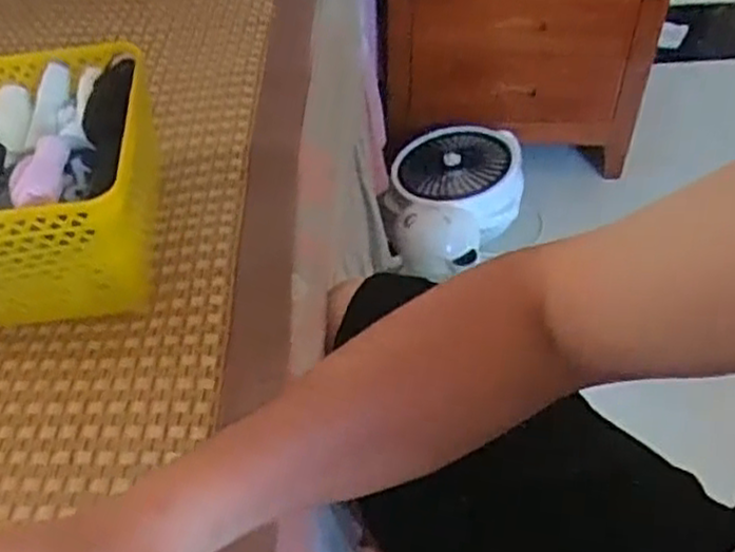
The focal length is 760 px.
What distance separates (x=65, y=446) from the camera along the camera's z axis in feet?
1.561

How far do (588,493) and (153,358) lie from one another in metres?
0.351

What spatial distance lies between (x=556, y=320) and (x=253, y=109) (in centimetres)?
40.1

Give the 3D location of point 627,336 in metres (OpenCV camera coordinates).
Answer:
(0.126, 0.029, 0.387)

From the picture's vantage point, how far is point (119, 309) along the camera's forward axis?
1.806 ft

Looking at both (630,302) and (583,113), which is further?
(583,113)

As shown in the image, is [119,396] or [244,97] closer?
[119,396]

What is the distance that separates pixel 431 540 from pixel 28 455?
0.328 m

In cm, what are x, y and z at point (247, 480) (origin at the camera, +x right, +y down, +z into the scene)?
(-6.0, 10.2, 37.7)

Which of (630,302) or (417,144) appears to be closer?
(630,302)

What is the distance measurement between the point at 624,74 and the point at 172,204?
87.7 cm

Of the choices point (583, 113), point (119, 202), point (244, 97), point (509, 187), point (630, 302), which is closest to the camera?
point (630, 302)

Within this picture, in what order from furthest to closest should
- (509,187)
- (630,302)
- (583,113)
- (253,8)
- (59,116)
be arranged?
(583,113), (509,187), (253,8), (59,116), (630,302)

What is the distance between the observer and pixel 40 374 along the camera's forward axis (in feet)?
1.678

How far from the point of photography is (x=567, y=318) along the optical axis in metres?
0.404

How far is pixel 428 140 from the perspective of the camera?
4.134 feet

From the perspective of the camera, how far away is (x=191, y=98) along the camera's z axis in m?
0.715

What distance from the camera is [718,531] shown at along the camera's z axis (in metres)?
0.579

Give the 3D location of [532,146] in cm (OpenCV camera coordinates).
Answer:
(28.3, -22.6, 135.9)

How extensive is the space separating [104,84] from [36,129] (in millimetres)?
64

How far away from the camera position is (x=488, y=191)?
1.171 metres

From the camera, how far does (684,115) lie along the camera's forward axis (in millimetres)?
1397

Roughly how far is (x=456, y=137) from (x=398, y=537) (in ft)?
2.454
